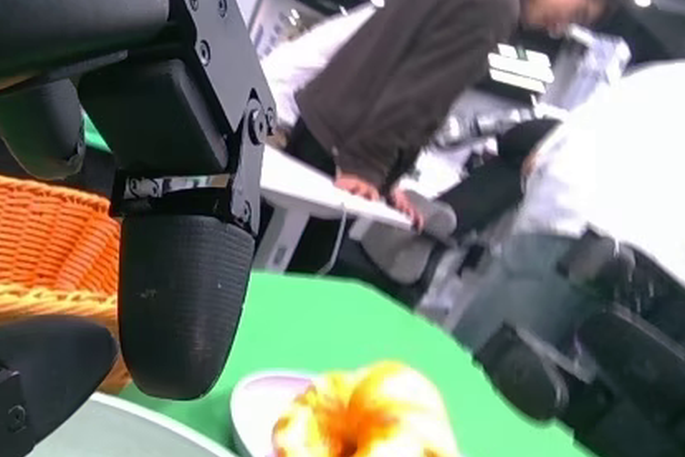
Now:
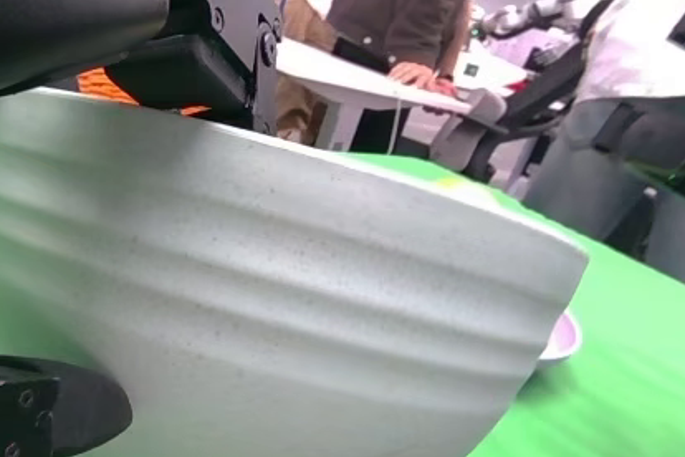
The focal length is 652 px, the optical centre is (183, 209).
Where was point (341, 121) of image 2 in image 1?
[287, 226]
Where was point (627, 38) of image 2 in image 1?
[563, 178]
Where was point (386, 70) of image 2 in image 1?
[333, 174]
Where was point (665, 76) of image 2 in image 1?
[596, 219]
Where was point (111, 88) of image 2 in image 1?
[53, 220]
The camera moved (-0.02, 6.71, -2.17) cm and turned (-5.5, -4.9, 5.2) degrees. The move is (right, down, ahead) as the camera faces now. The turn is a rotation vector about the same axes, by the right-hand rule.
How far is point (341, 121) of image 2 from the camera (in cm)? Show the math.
Match in image 1: (287, 226)
Lens distortion: small
Corrected for the turn = (287, 226) rotated by (5.5, 4.9, -5.2) degrees = (344, 151)
Shift in y = 151 - 121 = 30 px
Pixels from centre = 151 - 209 = -58 px
Depth = (focal length × move down - pixels from centre × move ahead) / shift = (652 × 6.71 - (-58) × (-2.17)) / 30 = (4374.92 - 125.86) / 30 = 4249.06 / 30 = 141.6 cm
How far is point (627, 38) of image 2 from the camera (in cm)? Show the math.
Match in image 1: (563, 178)
Lens distortion: too large to triangulate
Estimated depth ≈ 116.5 cm
